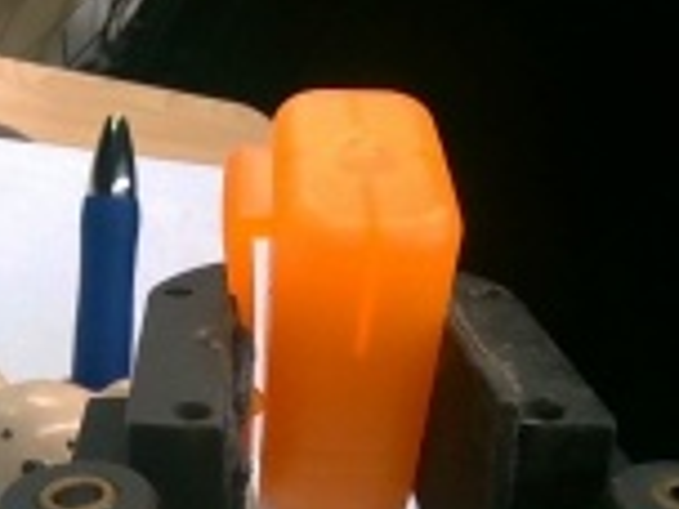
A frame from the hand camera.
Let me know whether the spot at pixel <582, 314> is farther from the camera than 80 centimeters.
Yep.
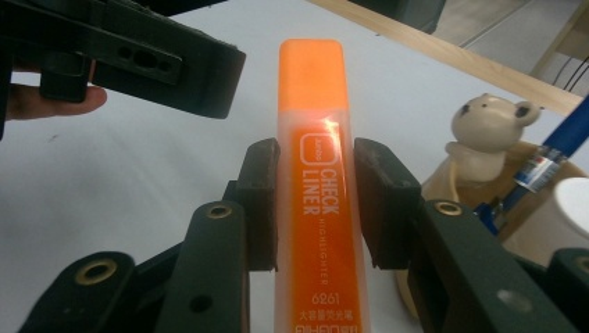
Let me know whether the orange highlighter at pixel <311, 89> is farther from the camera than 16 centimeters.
Nope.
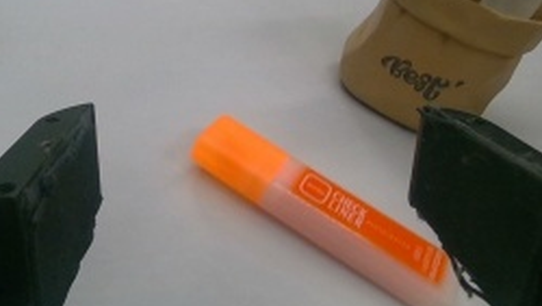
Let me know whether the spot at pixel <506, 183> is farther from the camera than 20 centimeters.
Nope.
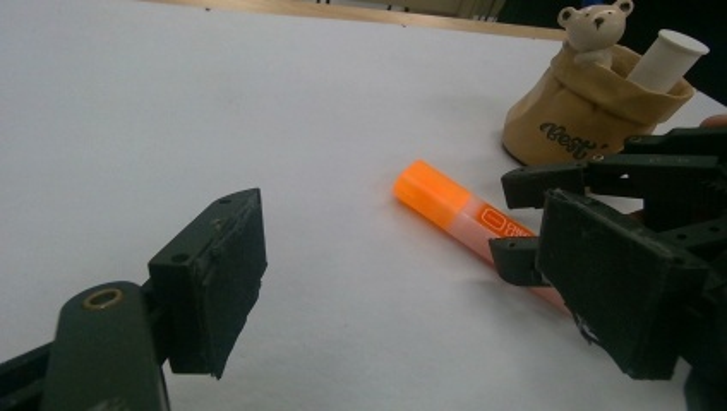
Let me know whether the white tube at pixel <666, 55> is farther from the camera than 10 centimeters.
Yep.
